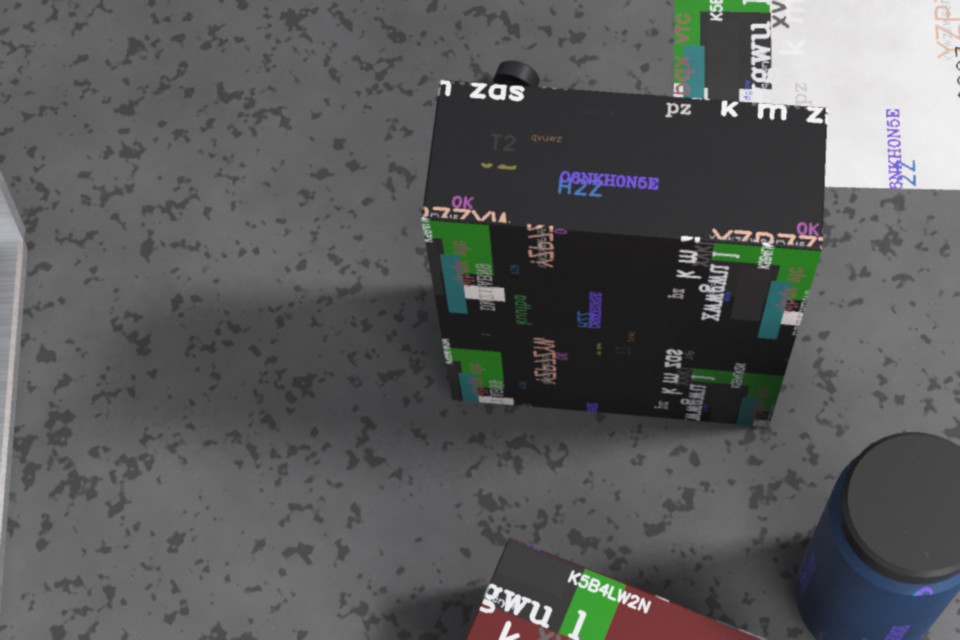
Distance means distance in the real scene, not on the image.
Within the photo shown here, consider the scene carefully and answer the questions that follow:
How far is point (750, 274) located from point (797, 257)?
0.025 m

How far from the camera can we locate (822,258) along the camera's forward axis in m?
0.916

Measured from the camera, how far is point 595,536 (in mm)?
866

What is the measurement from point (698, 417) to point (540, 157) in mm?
214

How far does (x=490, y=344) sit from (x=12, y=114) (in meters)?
0.315

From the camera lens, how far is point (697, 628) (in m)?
0.771

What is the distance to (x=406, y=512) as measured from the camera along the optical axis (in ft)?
2.871

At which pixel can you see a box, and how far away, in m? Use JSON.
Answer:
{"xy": [622, 248], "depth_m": 0.714}

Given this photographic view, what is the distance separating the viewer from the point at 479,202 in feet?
2.328

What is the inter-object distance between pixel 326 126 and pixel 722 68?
20.9 centimetres

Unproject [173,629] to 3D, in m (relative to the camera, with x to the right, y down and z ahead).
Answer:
(-0.143, 0.145, 0.858)

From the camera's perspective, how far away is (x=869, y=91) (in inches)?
37.45

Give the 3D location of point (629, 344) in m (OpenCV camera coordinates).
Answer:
(0.066, 0.011, 0.805)

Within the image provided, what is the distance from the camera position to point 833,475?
873mm

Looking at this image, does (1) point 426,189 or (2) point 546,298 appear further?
(2) point 546,298

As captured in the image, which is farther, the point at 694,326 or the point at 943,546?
the point at 694,326

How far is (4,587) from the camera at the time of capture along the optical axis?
34.25 inches

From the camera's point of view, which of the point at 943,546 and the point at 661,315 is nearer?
the point at 943,546
